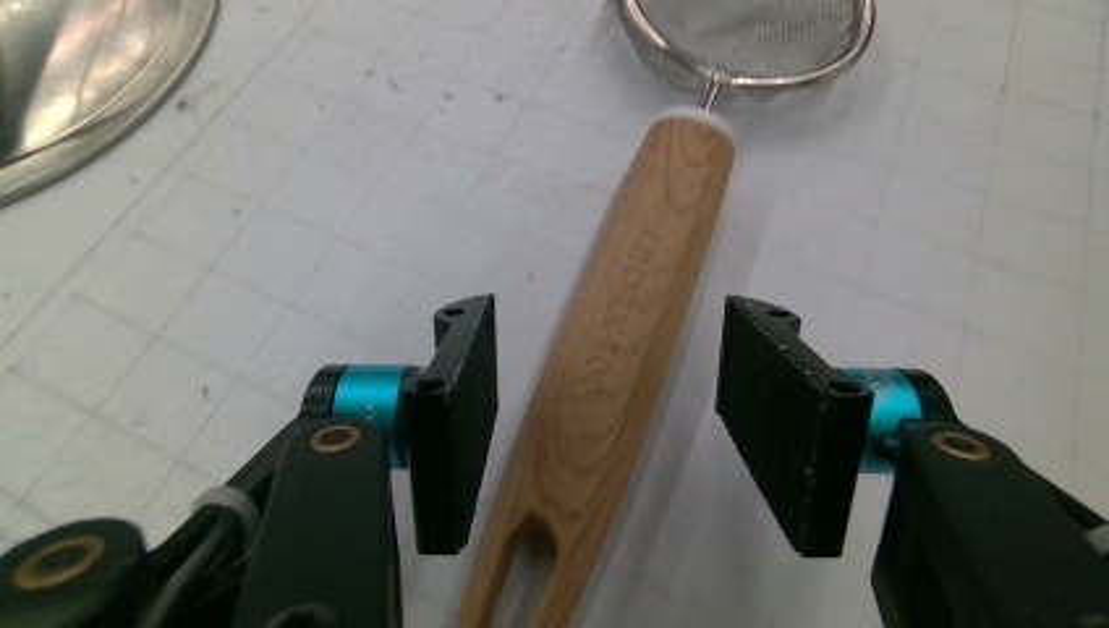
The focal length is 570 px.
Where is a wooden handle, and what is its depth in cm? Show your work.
Pixel: (602, 378)
Opposite edges: (549, 356), (657, 397)
Size in pixels = sqrt((657 - 549)**2 + (397 - 356)**2) = 116 px
Actual size ~ 2.2 cm
Distance from the camera = focal length * actual size / size in pixels = 570 * 2.2 / 116 = 10.8 cm
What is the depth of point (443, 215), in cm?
14.3
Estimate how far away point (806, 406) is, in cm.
7.1
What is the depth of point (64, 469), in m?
0.118
